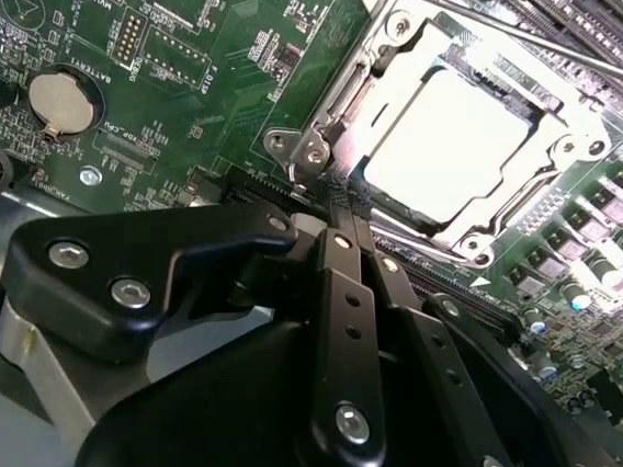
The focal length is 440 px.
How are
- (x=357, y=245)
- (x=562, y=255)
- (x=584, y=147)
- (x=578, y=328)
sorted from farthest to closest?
(x=578, y=328)
(x=562, y=255)
(x=584, y=147)
(x=357, y=245)

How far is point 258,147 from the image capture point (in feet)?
0.49

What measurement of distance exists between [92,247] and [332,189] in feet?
0.29

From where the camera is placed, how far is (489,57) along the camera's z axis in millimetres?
131

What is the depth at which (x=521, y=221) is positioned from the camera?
0.17 metres

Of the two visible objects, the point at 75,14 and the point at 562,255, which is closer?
the point at 75,14

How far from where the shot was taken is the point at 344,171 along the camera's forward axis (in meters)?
0.15

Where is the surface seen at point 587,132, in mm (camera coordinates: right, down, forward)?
(91, -34, 144)

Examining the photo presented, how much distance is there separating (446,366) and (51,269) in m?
0.07

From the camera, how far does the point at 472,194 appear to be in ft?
0.50

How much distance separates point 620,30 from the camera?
0.13m

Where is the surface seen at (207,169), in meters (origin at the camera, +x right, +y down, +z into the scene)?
(-0.037, -0.023, 0.155)

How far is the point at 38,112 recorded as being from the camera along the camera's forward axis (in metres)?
0.14

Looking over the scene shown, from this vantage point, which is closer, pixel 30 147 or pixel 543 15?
pixel 543 15

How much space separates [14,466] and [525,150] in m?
0.30

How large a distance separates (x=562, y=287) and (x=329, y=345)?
0.487ft

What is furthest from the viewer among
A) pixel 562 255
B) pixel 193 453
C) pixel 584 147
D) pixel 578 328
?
pixel 578 328

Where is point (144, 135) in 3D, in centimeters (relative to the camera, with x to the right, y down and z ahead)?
(-5.7, -3.4, 14.9)

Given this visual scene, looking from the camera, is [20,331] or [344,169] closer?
[20,331]

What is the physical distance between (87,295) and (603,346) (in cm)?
22.4

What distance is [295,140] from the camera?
148 millimetres

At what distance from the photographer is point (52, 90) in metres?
0.14

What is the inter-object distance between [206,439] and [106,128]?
0.404 ft
